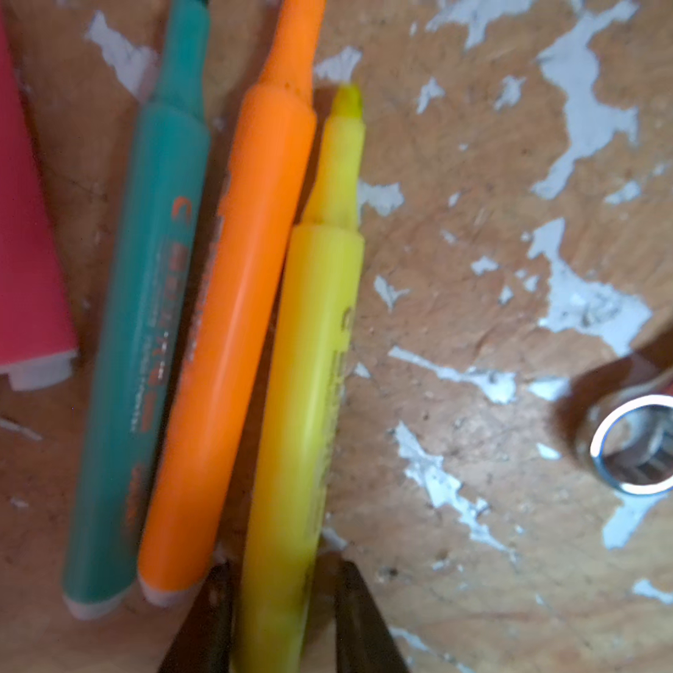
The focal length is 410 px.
### With y growing downward, would a filter keeping objects whose y is smaller than the y of the green pen at column 170, row 145 keep the yellow pen at column 325, row 255?
no

### Pick the item nearer the photo's right edge: the green pen at column 170, row 145 or the yellow pen at column 325, row 255?
the yellow pen

### In a horizontally flipped copy of this photo, which side of the green pen at column 170, row 145 would the yellow pen at column 325, row 255 be on: left or right?
left

